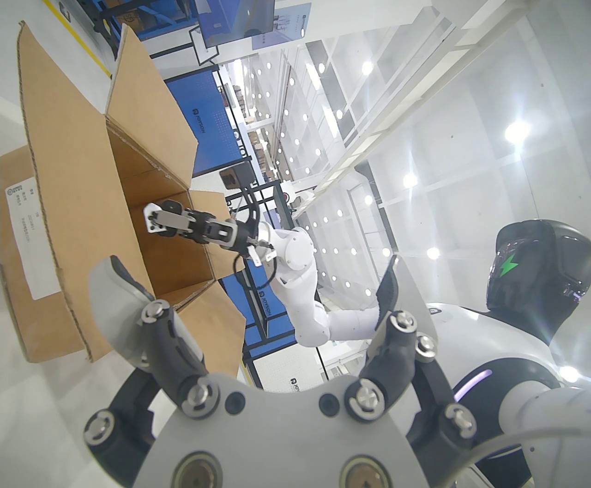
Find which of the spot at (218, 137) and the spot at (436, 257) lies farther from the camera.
spot at (436, 257)
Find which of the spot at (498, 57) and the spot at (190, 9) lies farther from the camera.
spot at (498, 57)
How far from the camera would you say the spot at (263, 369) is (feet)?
10.6
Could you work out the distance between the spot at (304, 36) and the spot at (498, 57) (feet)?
10.5
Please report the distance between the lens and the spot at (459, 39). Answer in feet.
10.2
